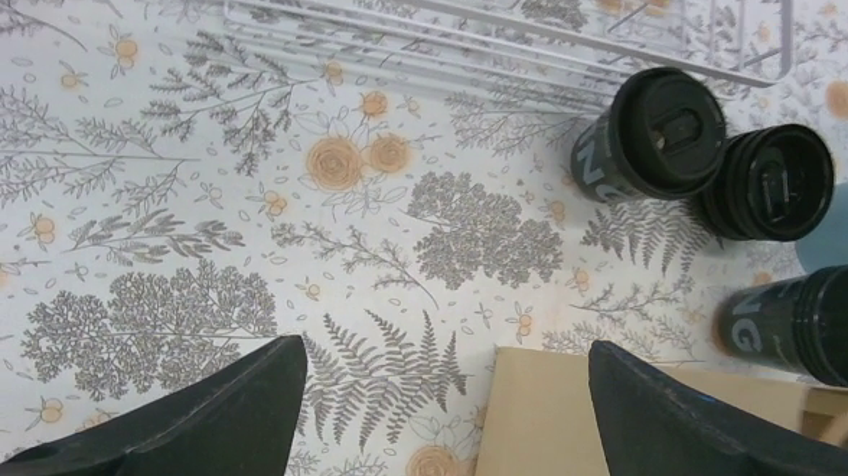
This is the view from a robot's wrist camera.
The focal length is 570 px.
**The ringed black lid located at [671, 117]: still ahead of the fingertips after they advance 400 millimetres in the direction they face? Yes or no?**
no

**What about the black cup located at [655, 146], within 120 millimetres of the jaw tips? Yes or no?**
no

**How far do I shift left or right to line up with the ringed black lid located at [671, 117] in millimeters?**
right by 145 millimetres

